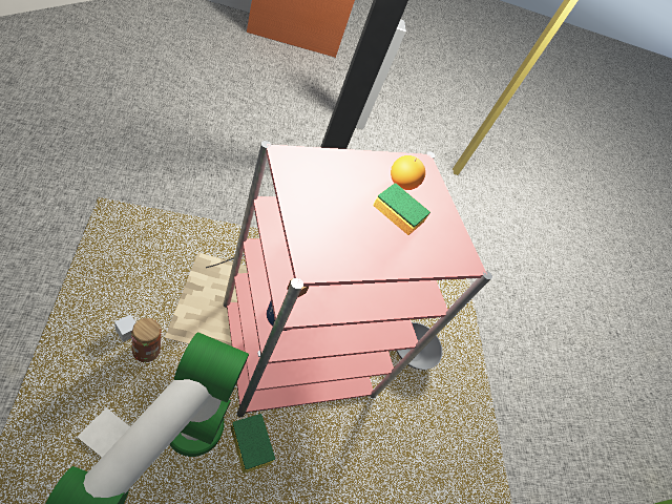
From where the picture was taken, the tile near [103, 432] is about 112 cm away.
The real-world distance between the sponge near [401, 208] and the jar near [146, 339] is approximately 67 cm.
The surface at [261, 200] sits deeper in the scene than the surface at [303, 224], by 20 cm.
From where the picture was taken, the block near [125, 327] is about 124 cm away.
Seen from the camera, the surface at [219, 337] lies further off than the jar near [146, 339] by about 18 cm.
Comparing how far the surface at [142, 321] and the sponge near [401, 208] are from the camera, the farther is the surface at [142, 321].
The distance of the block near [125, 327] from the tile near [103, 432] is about 25 cm.
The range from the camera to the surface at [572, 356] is 256 cm.
